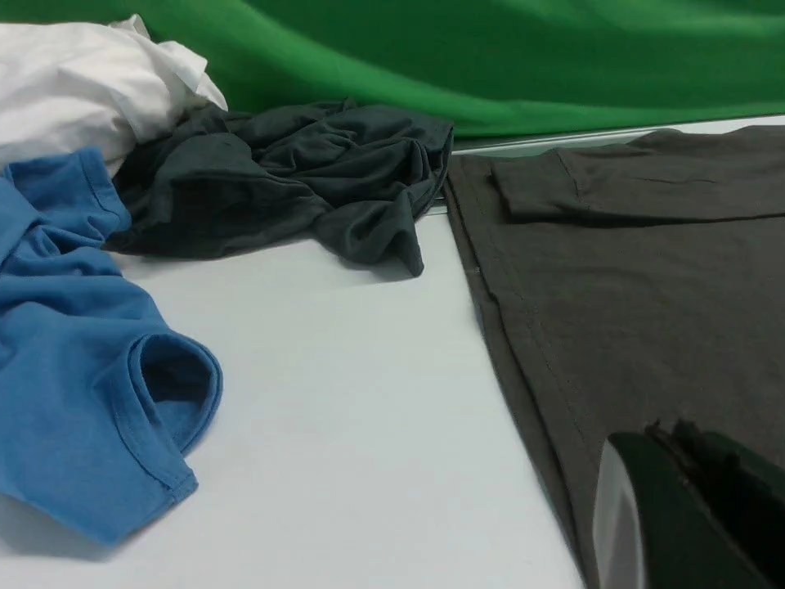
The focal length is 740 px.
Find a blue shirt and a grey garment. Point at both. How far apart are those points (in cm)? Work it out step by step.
Blue shirt: at (38, 361), depth: about 34.8 cm
Grey garment: at (284, 180), depth: about 50.5 cm
Difference in the image plane: about 14.5 cm
Depth difference = 50.5 - 34.8 = 15.7 cm
Distance = sqrt(difference in the image plane^2 + depth difference^2) = sqrt(14.5^2 + 15.7^2) = 21.4 cm
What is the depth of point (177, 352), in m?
0.382
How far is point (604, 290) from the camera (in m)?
0.450
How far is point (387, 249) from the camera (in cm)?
49.8
